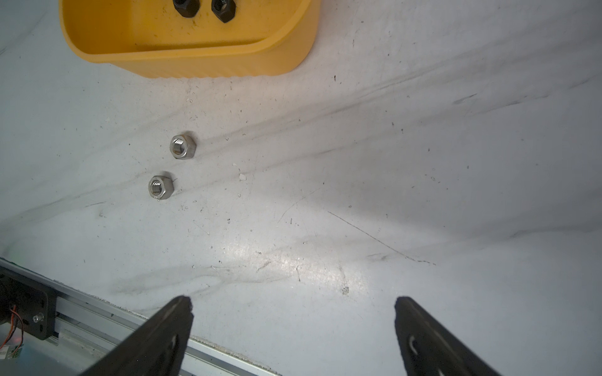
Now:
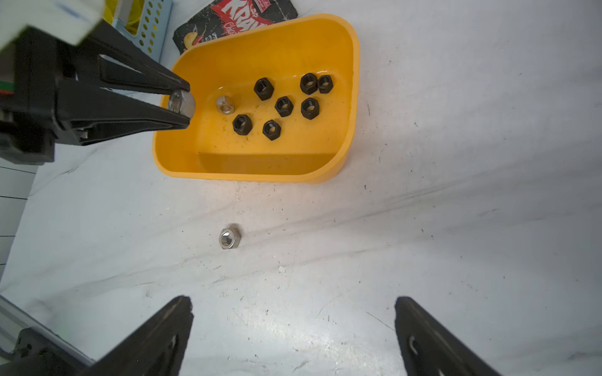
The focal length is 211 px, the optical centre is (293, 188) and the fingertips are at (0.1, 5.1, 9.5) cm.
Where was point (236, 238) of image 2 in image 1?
[190, 146]
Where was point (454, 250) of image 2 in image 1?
[422, 143]
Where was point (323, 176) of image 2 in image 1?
[280, 46]
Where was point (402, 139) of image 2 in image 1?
[382, 14]
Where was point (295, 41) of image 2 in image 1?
out of view
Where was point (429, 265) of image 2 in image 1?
[395, 160]
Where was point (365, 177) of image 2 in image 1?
[335, 66]
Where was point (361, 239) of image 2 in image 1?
[327, 138]
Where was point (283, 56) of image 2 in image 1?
out of view
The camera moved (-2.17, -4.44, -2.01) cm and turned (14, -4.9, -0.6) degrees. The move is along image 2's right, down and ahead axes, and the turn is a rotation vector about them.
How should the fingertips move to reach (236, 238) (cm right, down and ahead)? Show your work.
Same point in image 1: (190, 146)
Lens distortion: small, but non-square pixels can throw off triangulation
Estimated depth ≈ 26.0 cm
Right of the camera ≈ -7.0 cm
Down from the camera ≈ 5.8 cm
Offset = (right, down, depth) − fingertips = (-7.0, 5.8, 26.0) − (0.1, 5.1, 9.5) = (-7.1, 0.7, 16.5) cm
If I closed now, would that point be between the fingertips? no
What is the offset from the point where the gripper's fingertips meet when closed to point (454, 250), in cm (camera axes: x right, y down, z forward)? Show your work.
Same point in image 1: (422, 143)
Lens distortion: small, but non-square pixels can throw off triangulation
Estimated depth ≈ 19.2 cm
Right of the camera ≈ 14.7 cm
Down from the camera ≈ 5.3 cm
Offset = (right, down, depth) − fingertips = (14.7, 5.3, 19.2) − (0.1, 5.1, 9.5) = (14.6, 0.2, 9.7) cm
If I closed now, would that point be between the fingertips? no
